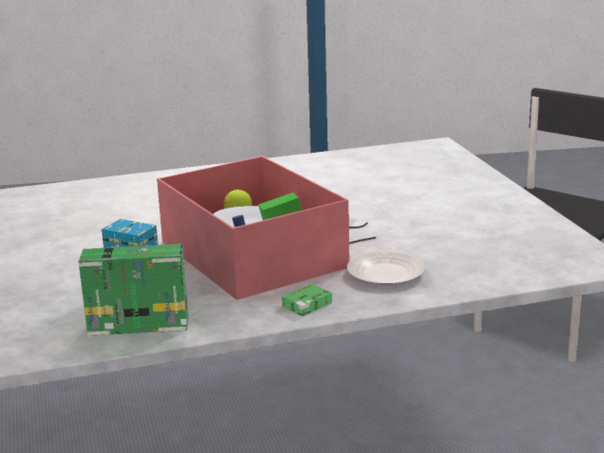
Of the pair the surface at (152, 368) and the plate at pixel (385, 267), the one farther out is the surface at (152, 368).
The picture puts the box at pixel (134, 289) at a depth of 2.03 meters.
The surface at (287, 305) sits 2.14 meters from the camera.
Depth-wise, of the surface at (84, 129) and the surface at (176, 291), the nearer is the surface at (176, 291).
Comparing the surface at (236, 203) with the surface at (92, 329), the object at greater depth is the surface at (236, 203).
